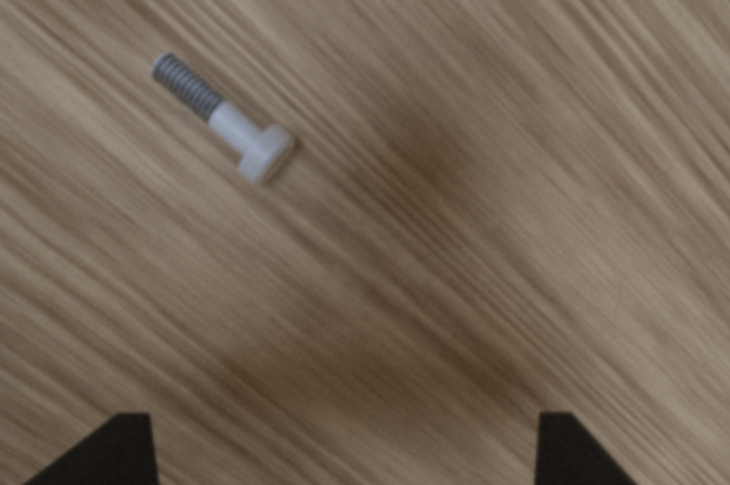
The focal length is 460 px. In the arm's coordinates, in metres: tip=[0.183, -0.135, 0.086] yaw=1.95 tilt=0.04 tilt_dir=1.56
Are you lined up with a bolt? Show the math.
Bolt: at (225, 119)
Spot straight below the gripper: (355, 366)
Offset right in the image ≈ -0.028 m
Offset up in the image ≈ 0.067 m
Image right, in the arm's axes = (cos(yaw), sin(yaw)) = (cos(1.95), sin(1.95)) = (-0.370, 0.929)
Image up, in the arm's axes = (-sin(yaw), cos(yaw)) = (-0.929, -0.370)
Move = offset right × image right + offset up × image up = -0.028 × (-0.370, 0.929) + 0.067 × (-0.929, -0.370) = (-0.052, -0.051) m
Goal = tip + move = (0.183, -0.135) + (-0.052, -0.051) = (0.131, -0.186) m
Distance to move = √((-0.052)² + (-0.051)²) = 0.073 m
Lined up (within 0.02 m)? 0.073 ≥ 0.02, so no
